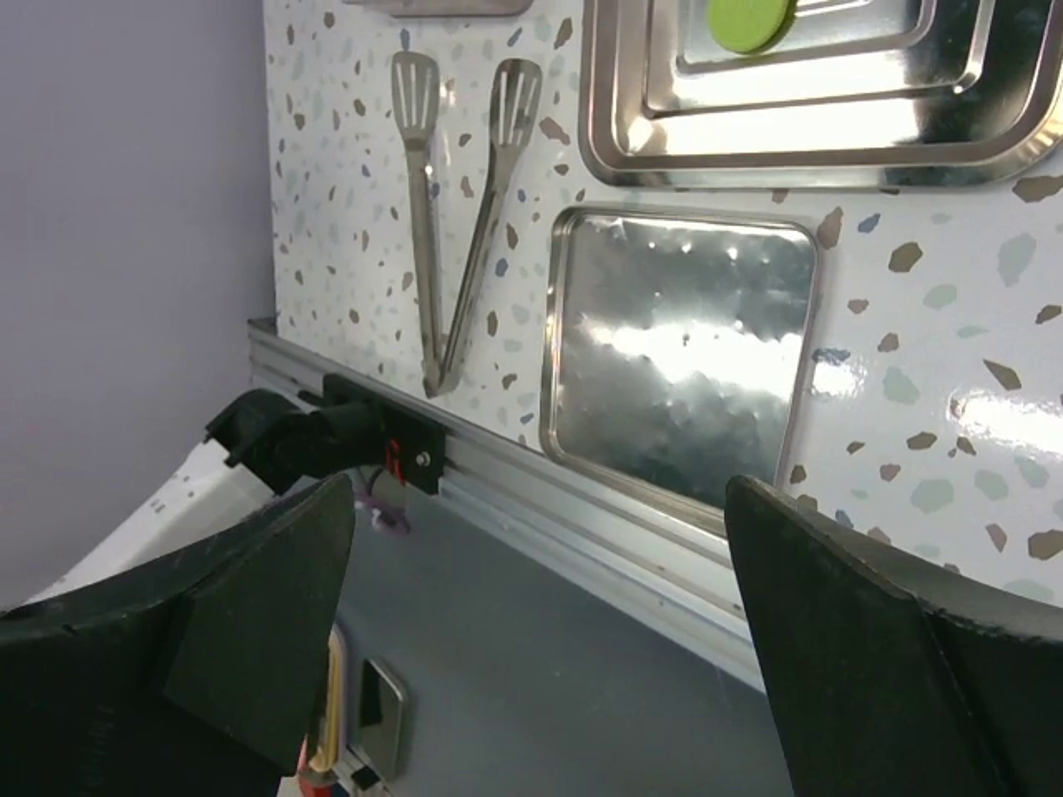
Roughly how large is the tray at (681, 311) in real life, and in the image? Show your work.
True size: about 19.2 cm
Edge pixels: (664, 510), (688, 210)
Apparent size = sqrt((688 - 664)^2 + (510 - 210)^2) = 301 px
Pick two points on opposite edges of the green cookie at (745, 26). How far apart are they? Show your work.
True size: about 3.9 cm
Edge pixels: (710, 26), (781, 26)
Apparent size = 781 - 710 = 71 px
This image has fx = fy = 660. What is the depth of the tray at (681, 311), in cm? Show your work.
Distance = focal length * true size / apparent size = 660 * 19.2 / 301 = 42.1 cm
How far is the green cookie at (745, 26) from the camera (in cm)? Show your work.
Distance = focal length * true size / apparent size = 660 * 3.9 / 71 = 36.3 cm
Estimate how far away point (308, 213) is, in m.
0.69
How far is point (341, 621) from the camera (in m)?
0.80
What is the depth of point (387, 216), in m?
0.59
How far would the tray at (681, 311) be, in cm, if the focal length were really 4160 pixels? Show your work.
Distance = focal length * true size / apparent size = 4160 * 19.2 / 301 = 265.4 cm
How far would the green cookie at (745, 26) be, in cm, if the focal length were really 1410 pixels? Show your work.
Distance = focal length * true size / apparent size = 1410 * 3.9 / 71 = 77.5 cm
